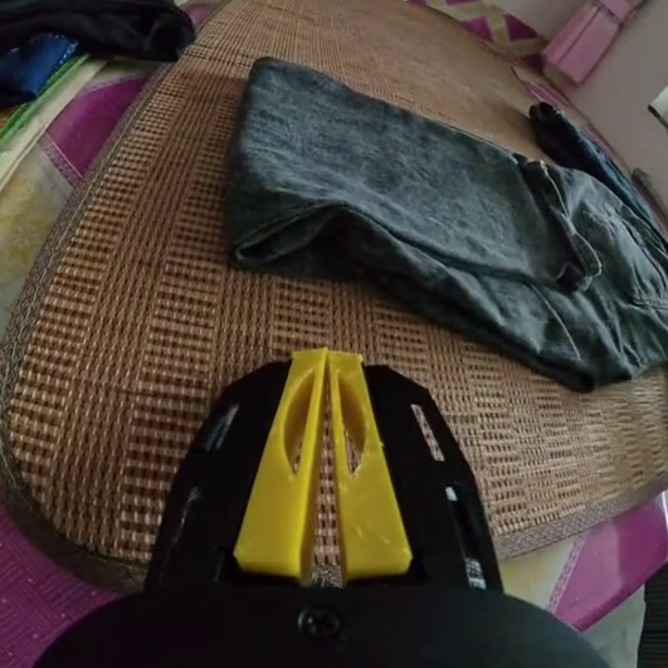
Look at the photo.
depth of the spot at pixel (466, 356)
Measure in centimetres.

23.2 cm

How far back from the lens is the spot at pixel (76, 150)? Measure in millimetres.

212 mm

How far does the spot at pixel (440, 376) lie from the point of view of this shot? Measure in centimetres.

21.5 cm

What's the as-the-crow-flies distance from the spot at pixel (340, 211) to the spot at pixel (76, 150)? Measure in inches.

8.5 in

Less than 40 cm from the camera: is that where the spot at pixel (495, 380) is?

yes

